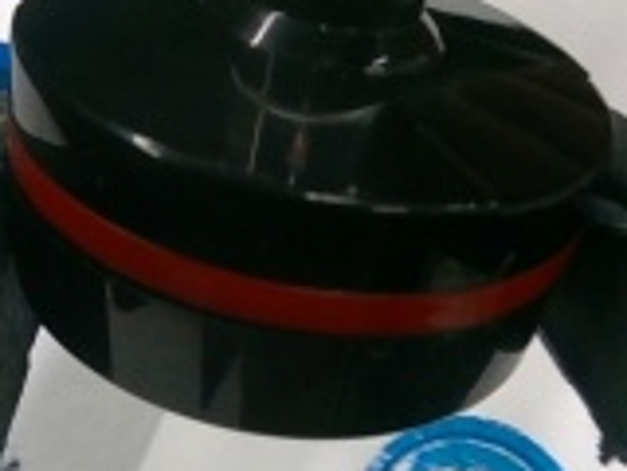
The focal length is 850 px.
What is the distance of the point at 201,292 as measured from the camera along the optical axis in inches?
2.89

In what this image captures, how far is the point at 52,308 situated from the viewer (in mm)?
84

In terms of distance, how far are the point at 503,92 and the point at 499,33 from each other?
1.4cm

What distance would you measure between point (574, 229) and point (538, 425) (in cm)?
11.1

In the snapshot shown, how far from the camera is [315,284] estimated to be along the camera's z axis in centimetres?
7.2

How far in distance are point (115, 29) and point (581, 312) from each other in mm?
57

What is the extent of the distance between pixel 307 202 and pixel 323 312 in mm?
10

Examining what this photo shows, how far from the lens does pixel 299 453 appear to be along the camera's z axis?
0.181 metres

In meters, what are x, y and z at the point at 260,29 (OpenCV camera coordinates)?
(-0.005, -0.020, 0.084)

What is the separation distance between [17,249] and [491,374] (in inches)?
1.94

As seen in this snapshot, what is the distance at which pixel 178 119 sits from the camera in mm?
73

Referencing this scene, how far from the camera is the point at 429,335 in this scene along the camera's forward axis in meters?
0.077

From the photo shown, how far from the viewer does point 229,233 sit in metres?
0.071

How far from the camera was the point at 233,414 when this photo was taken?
0.268 feet

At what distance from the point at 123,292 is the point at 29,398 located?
0.410 ft

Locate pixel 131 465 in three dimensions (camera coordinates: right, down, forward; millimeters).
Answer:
(-39, 49, 179)

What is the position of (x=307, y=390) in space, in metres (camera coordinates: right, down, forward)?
(-0.001, 0.015, 0.085)

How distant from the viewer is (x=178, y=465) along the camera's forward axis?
7.05 inches
